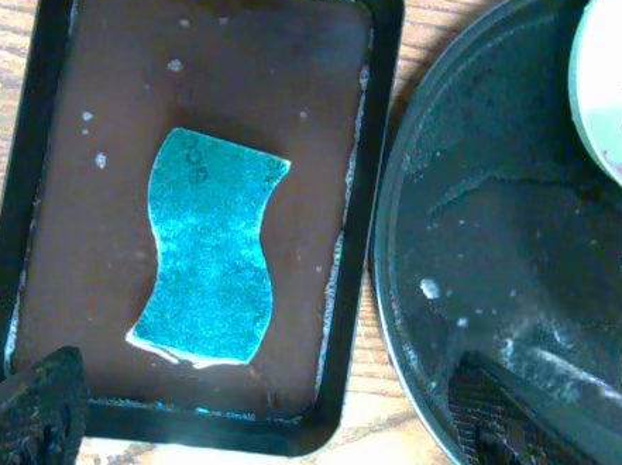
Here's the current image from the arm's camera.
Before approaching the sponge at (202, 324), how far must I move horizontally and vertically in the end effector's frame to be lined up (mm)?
left by 38, down by 99
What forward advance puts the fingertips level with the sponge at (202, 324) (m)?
0.135
